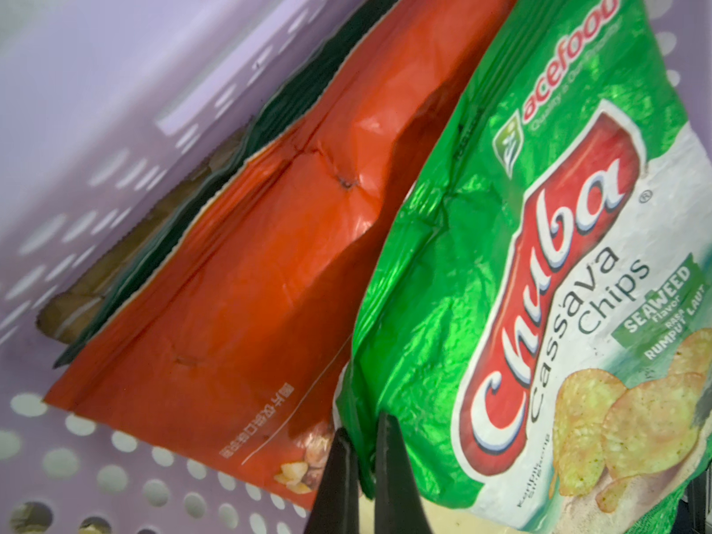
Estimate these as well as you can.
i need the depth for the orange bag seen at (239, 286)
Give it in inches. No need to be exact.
3

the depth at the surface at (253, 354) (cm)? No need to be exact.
9

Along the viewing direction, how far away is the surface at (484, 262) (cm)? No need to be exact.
9

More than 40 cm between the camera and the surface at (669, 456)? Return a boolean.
False

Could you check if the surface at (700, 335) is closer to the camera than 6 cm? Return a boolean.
False

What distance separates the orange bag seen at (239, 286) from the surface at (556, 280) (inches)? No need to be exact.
5

